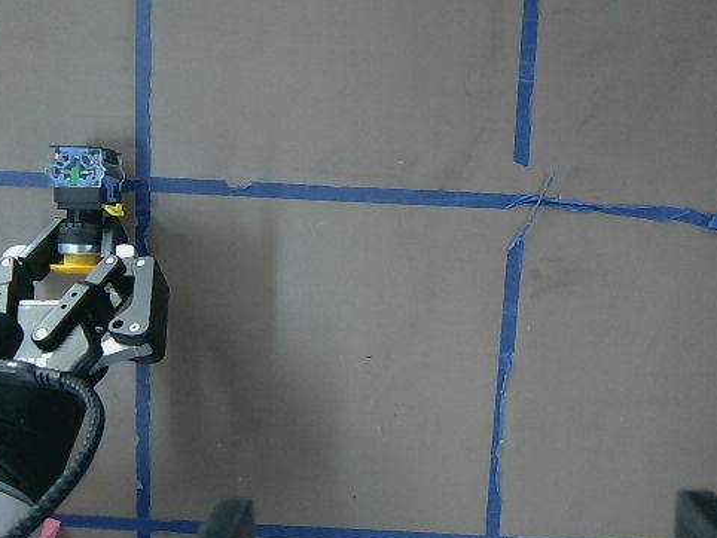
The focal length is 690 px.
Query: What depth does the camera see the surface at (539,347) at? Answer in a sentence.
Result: Relative to the camera, the surface at (539,347) sits at a depth of 0.448 meters.
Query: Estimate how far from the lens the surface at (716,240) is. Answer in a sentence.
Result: In this image, the depth of the surface at (716,240) is roughly 0.428 meters.
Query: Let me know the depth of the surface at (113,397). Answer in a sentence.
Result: Looking through the camera, the surface at (113,397) is about 0.476 meters away.
